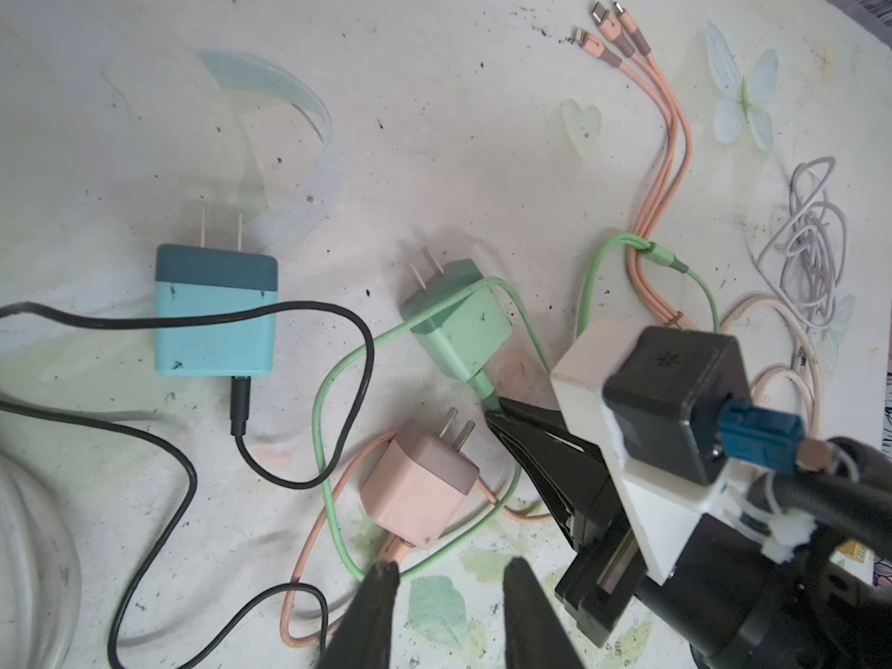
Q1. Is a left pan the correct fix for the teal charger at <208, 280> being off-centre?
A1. Yes

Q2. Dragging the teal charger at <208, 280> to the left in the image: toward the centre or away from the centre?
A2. Away from the centre

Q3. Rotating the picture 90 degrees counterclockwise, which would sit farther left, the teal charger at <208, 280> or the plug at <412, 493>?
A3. The teal charger

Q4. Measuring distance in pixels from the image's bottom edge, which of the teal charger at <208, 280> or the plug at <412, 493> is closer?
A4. The plug

